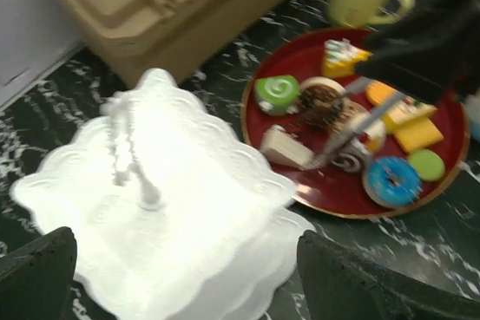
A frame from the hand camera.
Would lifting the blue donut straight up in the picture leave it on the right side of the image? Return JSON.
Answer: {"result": "yes"}
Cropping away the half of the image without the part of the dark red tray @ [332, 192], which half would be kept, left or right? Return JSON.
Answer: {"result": "right"}
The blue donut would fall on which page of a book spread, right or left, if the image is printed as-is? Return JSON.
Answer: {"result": "right"}
